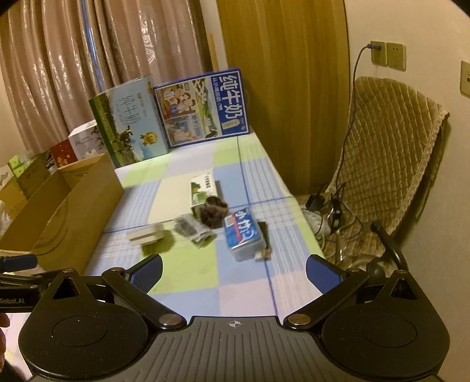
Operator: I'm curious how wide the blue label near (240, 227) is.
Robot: 5.2 cm
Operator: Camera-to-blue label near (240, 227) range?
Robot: 35.0 cm
